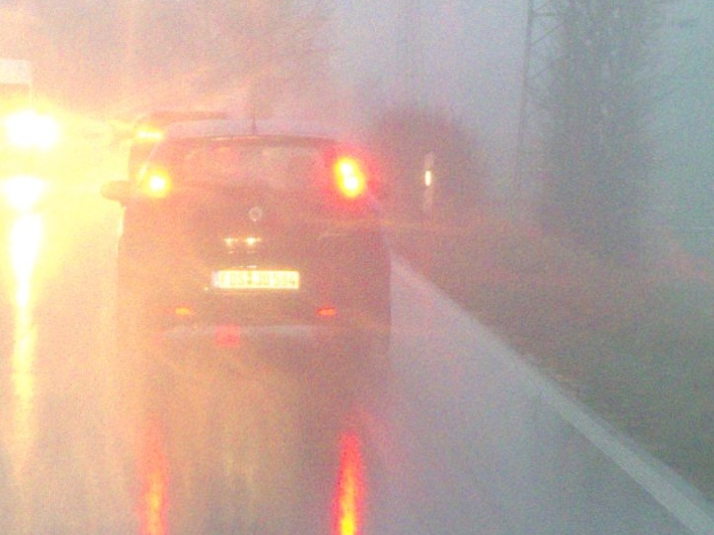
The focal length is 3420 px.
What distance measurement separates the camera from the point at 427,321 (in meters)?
19.6

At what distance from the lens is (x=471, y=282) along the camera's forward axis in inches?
767

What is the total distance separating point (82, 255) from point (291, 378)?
4.54 feet

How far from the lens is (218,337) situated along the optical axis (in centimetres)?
1964

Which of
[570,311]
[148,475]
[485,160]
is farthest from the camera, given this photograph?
[485,160]

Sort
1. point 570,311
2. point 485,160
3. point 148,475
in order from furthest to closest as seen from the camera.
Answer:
point 485,160
point 570,311
point 148,475

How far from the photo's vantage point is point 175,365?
1948 centimetres

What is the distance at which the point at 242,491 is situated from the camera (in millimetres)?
19624

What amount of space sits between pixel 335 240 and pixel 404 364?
0.81 meters

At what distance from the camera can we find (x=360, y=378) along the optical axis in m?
19.6

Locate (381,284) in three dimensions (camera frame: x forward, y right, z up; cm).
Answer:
(1967, 14, -10)

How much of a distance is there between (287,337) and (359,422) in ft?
2.09

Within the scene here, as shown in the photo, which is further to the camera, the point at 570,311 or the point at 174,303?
the point at 570,311

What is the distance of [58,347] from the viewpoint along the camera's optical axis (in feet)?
64.0

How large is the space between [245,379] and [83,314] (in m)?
1.00

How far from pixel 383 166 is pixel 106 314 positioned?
5.92 feet

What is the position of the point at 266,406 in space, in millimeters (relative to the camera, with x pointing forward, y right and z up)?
(19638, -516, -794)

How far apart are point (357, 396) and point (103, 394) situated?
4.78 ft

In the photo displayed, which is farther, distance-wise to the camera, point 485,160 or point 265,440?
point 485,160

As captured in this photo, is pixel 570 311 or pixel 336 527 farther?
pixel 570 311

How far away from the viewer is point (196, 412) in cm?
1966

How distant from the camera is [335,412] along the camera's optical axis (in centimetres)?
1962

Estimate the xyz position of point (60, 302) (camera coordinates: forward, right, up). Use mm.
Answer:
(19676, -1711, -199)
